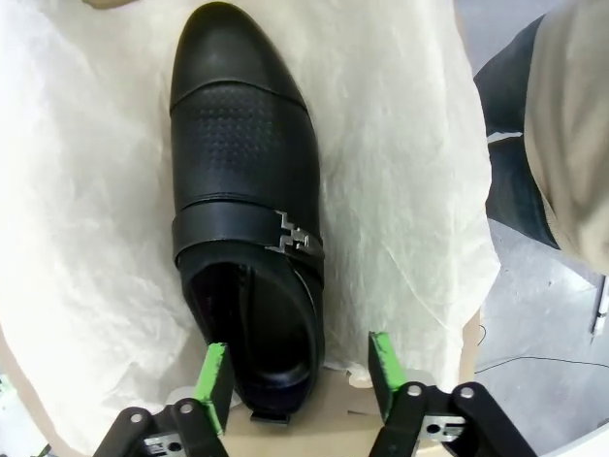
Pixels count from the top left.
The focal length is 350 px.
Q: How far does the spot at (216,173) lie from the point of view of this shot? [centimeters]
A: Maybe 17.7 cm.
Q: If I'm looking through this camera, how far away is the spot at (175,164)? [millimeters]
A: The depth is 192 mm.
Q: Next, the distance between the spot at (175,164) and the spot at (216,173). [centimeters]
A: It comes to 3.3 cm.
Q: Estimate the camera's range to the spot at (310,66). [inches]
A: Around 9.2 in.
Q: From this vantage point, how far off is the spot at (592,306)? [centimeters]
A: I'd estimate 119.5 cm.
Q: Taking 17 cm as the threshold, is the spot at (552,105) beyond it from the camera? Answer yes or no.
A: Yes
